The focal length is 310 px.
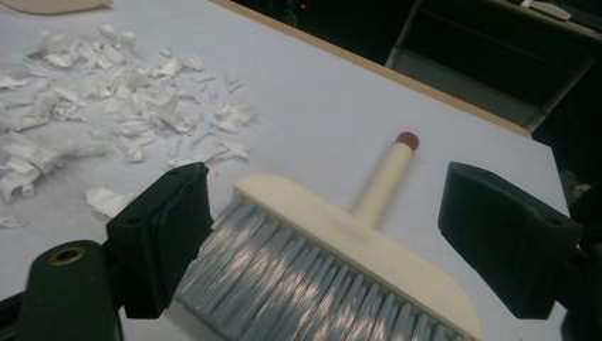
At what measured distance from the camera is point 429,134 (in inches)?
13.90

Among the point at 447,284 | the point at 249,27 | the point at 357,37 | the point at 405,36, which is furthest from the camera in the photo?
the point at 357,37

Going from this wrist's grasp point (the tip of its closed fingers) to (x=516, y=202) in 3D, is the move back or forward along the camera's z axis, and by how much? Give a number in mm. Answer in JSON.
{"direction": "back", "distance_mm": 41}

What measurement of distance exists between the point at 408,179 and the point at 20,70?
1.143ft

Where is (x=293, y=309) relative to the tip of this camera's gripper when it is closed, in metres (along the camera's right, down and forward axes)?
(-0.013, 0.069, 0.055)

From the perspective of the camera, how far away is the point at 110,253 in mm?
66

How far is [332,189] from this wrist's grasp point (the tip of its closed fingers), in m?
0.137

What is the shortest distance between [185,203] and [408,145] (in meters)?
0.251

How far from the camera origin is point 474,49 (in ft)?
4.603

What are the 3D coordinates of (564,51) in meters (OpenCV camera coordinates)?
(1.080, -0.484, 1.254)

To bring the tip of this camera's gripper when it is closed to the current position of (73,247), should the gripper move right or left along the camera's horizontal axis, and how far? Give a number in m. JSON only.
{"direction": "left", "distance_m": 0.056}

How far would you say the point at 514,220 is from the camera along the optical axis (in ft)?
0.236

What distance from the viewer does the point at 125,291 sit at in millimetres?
64

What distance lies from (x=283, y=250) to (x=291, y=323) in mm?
44

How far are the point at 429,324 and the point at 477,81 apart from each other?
62.86 inches

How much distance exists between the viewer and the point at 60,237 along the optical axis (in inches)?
6.54

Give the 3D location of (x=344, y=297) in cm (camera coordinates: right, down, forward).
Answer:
(2.5, 7.3, 17.7)

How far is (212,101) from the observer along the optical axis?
0.296 meters

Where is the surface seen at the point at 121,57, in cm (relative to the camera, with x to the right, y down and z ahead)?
(-18.5, -11.6, 31.6)

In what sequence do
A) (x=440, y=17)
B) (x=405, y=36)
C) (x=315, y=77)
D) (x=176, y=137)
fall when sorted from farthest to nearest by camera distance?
(x=405, y=36)
(x=440, y=17)
(x=315, y=77)
(x=176, y=137)

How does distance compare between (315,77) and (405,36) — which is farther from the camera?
(405,36)

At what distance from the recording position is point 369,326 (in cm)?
16.7

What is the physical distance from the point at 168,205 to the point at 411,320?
0.499 feet

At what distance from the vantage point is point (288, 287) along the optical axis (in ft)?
0.581

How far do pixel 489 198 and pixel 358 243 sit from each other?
12.1 centimetres

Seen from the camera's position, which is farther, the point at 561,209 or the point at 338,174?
the point at 561,209

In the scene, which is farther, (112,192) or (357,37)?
(357,37)
